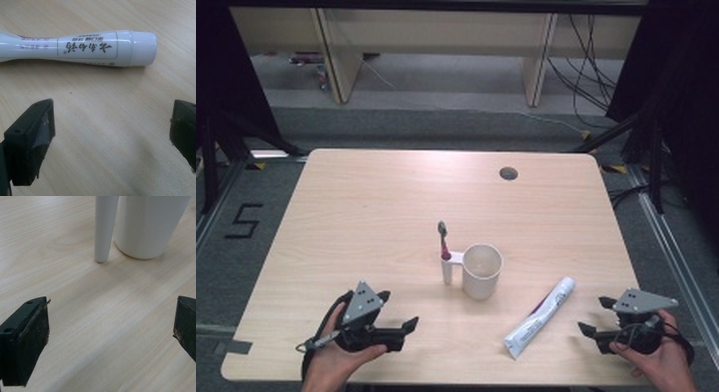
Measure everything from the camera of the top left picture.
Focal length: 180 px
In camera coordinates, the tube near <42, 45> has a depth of 12.7 cm.
